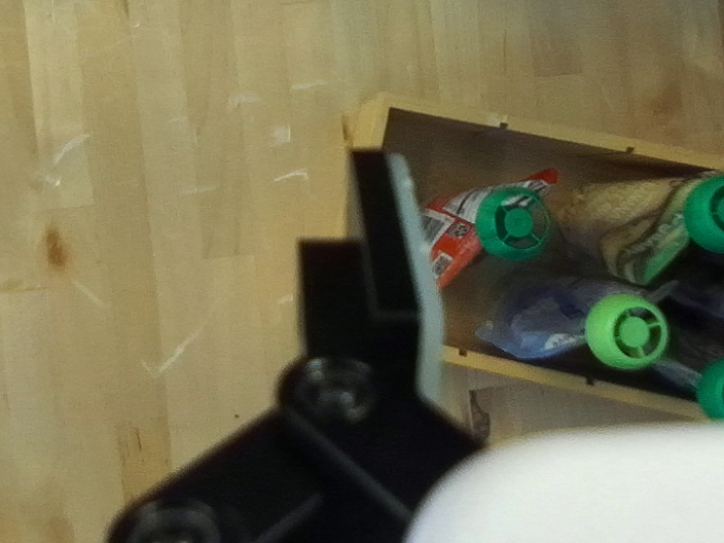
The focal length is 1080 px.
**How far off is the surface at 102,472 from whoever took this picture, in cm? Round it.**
That's 59 cm.

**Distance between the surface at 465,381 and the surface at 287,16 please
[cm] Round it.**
Around 23 cm, point to point.

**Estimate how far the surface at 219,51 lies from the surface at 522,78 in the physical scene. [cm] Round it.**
About 17 cm.

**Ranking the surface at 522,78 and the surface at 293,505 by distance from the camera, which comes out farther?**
The surface at 522,78 is further away.

